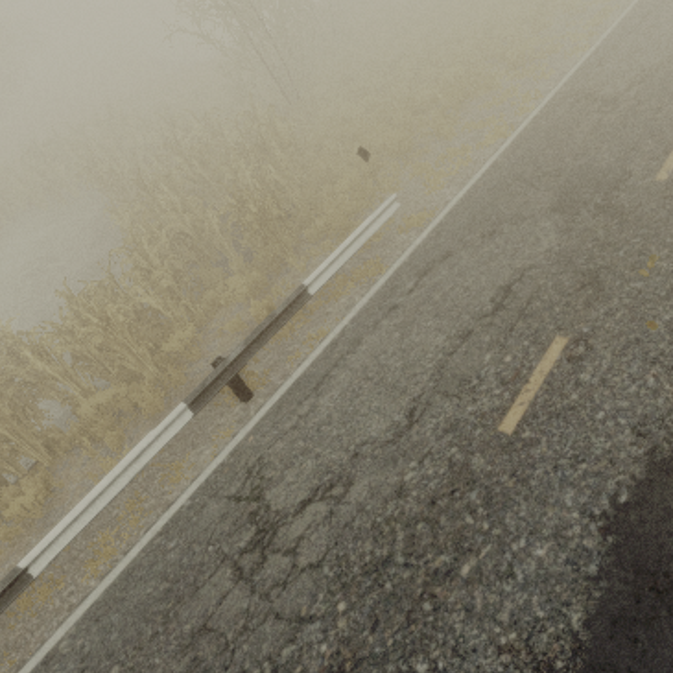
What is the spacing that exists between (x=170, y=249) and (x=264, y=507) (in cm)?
740

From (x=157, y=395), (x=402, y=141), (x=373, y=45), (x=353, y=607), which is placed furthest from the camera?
(x=373, y=45)

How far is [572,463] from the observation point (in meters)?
5.80

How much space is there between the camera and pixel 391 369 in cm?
810

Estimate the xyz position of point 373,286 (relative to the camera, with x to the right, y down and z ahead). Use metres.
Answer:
(0.67, -0.86, 9.95)

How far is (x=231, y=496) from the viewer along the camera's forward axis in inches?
306

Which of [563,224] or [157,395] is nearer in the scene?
[563,224]

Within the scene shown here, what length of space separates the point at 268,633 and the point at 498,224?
680 centimetres

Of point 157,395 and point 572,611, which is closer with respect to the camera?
point 572,611

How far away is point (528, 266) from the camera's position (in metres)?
8.34

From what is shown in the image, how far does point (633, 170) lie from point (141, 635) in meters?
9.28

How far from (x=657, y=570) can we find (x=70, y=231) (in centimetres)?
2017

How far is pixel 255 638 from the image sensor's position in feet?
20.1

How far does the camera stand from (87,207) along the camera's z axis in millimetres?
21957

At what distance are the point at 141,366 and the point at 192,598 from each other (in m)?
4.95

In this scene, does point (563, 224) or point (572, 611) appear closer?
point (572, 611)

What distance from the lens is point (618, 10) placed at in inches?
587

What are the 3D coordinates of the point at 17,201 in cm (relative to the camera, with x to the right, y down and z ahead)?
(-1220, -536, 2491)

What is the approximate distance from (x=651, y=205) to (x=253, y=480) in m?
6.80

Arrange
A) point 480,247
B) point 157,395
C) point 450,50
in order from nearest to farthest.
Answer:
point 480,247 → point 157,395 → point 450,50

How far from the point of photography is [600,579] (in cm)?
493

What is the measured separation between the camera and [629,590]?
4.77 meters

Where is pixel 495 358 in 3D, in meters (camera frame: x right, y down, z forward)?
(2.05, 0.27, 7.32)
